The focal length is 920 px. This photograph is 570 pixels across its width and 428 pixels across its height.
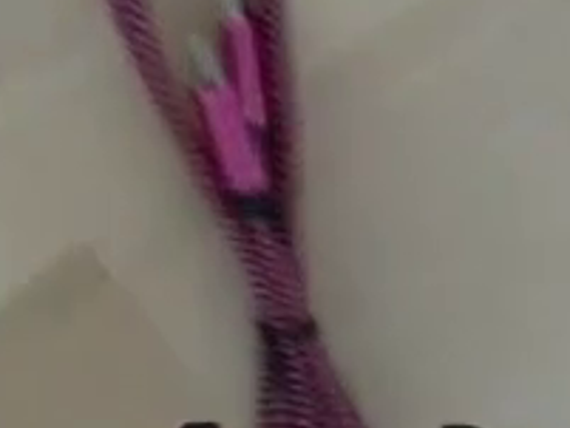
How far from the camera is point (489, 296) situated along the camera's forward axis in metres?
0.169

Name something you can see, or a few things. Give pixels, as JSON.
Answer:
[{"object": "maroon cable", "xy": [253, 211]}]

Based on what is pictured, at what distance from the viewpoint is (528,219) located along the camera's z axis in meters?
0.167

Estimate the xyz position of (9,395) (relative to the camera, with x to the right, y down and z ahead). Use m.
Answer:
(-0.050, 0.033, 0.161)

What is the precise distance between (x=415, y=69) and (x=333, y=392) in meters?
0.058

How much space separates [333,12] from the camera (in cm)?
15.7

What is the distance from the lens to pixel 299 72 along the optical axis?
0.518 ft

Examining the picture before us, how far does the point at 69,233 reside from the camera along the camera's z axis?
158 mm

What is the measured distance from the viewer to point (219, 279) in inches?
6.40

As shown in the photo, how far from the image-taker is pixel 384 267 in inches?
6.53

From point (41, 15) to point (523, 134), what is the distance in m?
0.084

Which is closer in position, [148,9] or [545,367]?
[148,9]

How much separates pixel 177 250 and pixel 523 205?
6.2 cm

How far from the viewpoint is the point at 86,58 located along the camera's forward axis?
0.153 metres

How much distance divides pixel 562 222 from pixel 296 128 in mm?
51

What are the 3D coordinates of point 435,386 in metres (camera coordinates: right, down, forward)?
(0.028, 0.032, 0.171)
